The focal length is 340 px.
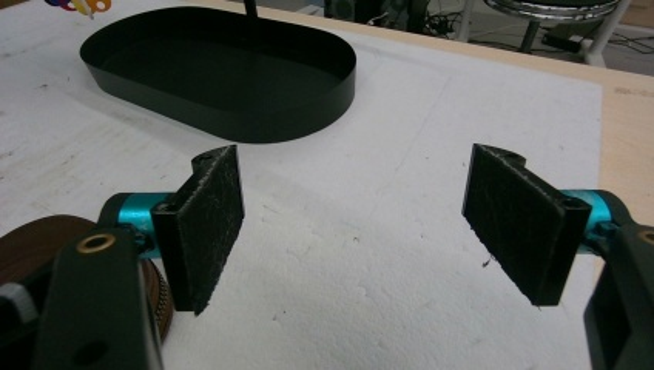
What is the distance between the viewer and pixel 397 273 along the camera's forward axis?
7.00 inches

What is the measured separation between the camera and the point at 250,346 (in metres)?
0.156

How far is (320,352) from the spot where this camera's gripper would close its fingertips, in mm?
80

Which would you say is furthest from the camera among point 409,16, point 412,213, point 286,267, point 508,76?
point 409,16

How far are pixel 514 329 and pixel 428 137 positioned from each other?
0.144m

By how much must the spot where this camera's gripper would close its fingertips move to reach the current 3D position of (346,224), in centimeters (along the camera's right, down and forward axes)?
(0.3, 1.5, 9.0)

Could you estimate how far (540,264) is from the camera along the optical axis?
0.256ft

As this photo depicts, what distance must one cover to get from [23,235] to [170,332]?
0.098 m

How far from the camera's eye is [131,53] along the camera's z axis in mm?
381

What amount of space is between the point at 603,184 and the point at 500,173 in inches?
6.93

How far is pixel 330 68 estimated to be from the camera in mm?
333

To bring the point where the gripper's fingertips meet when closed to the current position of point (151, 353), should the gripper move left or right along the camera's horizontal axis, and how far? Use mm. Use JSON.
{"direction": "left", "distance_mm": 34}

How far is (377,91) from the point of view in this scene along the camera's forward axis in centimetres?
30.6

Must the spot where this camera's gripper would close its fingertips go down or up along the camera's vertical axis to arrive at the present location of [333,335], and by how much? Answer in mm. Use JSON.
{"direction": "down", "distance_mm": 63}

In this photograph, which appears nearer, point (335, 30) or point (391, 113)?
point (391, 113)

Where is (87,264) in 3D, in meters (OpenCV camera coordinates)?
(-0.046, 0.015, 0.064)

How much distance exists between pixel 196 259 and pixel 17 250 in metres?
0.156

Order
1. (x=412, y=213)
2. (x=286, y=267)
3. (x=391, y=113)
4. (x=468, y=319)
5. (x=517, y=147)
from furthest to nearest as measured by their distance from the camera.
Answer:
(x=391, y=113) > (x=517, y=147) > (x=412, y=213) > (x=286, y=267) > (x=468, y=319)

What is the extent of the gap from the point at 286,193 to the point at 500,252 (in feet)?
0.492

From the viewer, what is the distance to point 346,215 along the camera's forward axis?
0.207 m

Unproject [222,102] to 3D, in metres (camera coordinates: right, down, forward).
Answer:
(-0.093, -0.075, 0.302)

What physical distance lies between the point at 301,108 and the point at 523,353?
0.643ft

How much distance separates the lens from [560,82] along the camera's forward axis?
299 millimetres

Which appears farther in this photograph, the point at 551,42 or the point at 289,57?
the point at 551,42

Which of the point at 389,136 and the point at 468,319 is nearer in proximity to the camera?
the point at 468,319

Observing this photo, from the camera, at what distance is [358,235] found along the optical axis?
0.196m

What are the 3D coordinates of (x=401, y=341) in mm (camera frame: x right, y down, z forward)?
(35, 72, 154)
